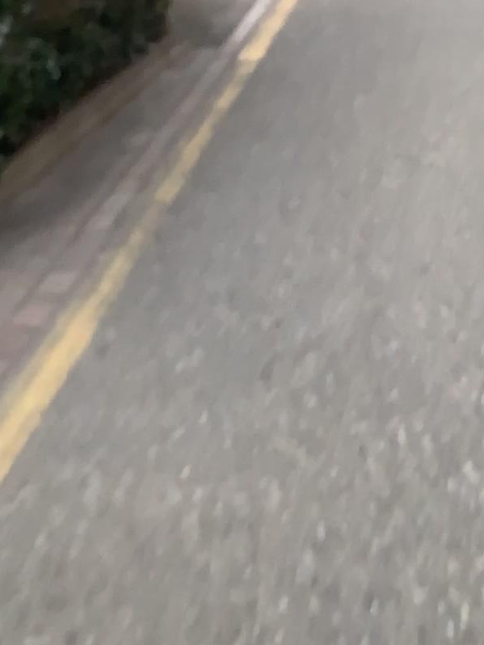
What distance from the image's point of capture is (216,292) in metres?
3.88

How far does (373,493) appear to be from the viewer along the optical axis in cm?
274

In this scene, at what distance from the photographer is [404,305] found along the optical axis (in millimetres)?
3629

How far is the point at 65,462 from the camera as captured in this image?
9.87 feet

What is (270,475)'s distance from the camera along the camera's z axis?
2.86 m

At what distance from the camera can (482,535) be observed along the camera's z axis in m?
2.56

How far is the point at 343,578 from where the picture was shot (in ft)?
8.13

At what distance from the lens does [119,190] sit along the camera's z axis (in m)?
4.90

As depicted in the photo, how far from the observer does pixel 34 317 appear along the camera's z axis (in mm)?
3869
